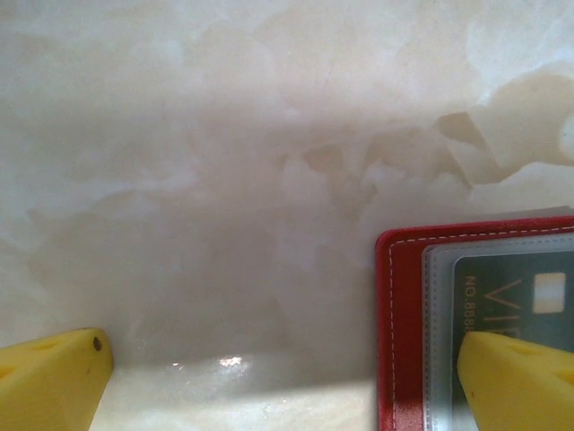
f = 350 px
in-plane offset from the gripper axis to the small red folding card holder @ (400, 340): right by 3.2 centimeters, then up by 0.0 centimeters
